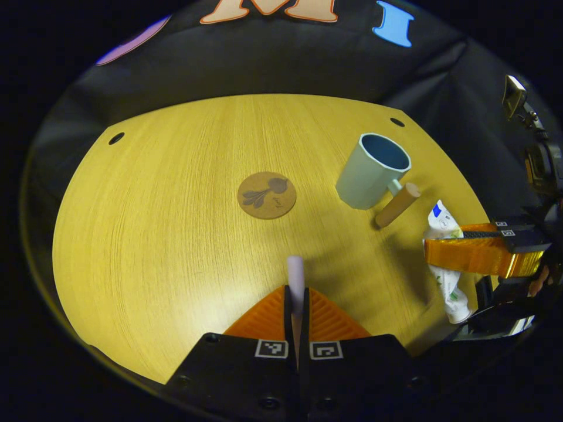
Does the round cork coaster at <267, 195> have a width larger than 5 centimeters? yes
What's the depth to the round cork coaster at <267, 195>? about 25.6 centimeters
